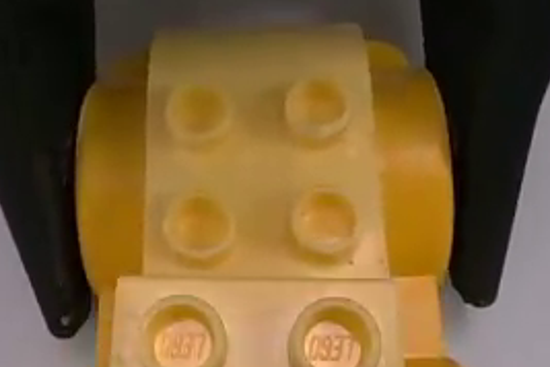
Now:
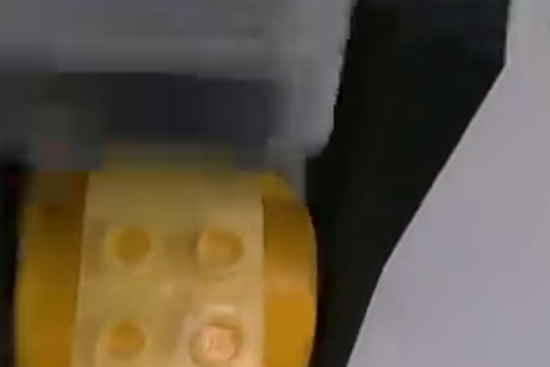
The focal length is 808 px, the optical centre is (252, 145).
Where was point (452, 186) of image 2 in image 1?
out of view
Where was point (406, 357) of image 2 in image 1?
out of view
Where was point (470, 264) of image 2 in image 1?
out of view
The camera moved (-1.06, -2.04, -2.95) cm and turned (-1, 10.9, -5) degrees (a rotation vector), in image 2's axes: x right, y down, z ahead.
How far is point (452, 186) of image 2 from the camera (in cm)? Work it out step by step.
In image 1: out of view, so can't triangulate
Estimated depth ≈ 19.7 cm
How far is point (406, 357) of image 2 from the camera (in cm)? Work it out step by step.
In image 1: out of view, so can't triangulate
Estimated depth ≈ 17.8 cm
